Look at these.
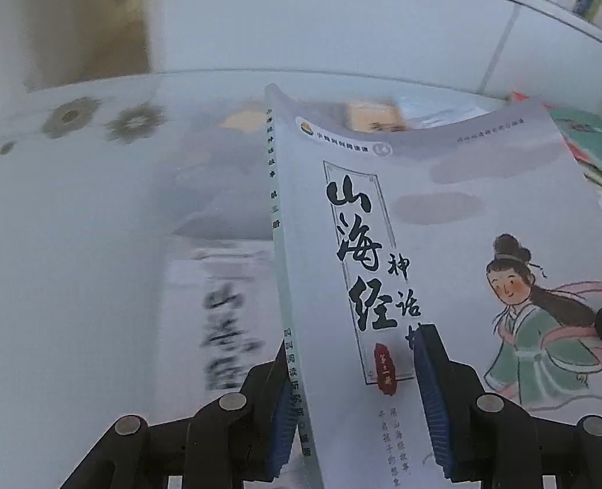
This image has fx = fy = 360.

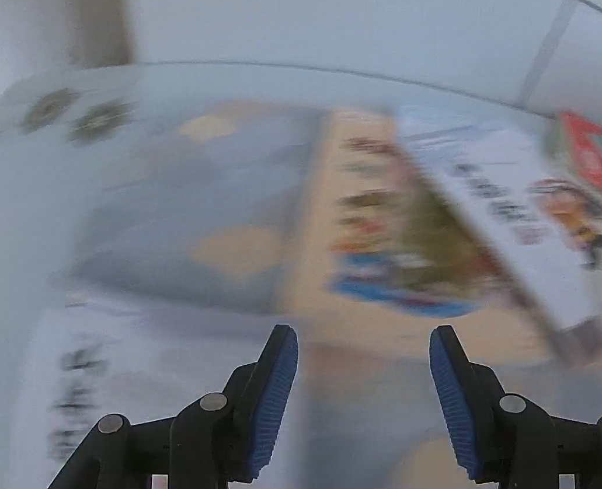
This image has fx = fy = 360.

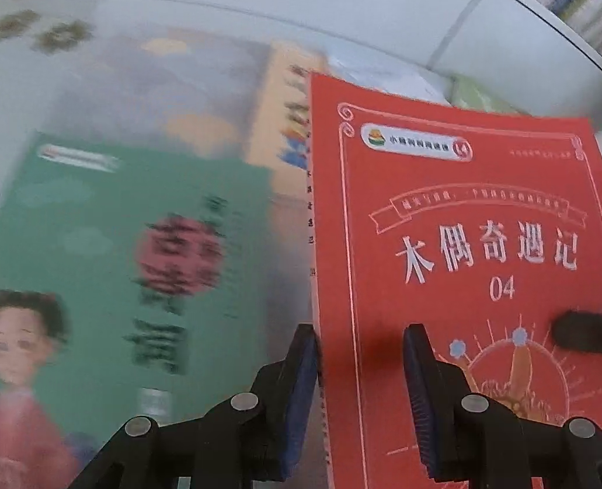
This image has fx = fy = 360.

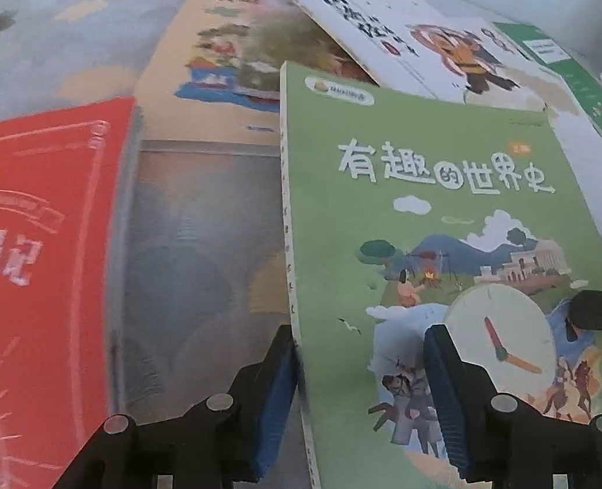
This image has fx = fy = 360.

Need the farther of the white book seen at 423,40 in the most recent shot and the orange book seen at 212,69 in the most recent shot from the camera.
the white book
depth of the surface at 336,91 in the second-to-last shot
6.6 inches
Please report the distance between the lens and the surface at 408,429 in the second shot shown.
6.4 inches
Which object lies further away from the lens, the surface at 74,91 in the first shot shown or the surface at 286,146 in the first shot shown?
the surface at 74,91 in the first shot shown
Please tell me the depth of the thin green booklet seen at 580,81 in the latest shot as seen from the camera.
12.8 inches
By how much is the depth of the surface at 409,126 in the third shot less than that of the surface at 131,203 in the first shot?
4.9 inches
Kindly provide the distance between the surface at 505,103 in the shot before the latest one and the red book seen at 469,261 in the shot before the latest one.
20.2 inches
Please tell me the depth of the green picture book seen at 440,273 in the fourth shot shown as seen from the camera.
5.4 inches
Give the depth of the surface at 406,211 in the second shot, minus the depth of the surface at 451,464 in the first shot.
7.1 inches
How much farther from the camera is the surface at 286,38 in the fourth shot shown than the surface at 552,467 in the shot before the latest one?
6.4 inches
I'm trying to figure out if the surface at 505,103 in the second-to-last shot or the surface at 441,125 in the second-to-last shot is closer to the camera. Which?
the surface at 441,125 in the second-to-last shot
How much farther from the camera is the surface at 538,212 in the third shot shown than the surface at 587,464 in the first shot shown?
4.2 inches
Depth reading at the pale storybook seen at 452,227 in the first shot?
5.6 inches
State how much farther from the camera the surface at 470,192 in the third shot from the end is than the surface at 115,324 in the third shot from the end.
2.0 inches
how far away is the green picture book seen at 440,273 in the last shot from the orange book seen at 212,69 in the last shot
6.7 inches
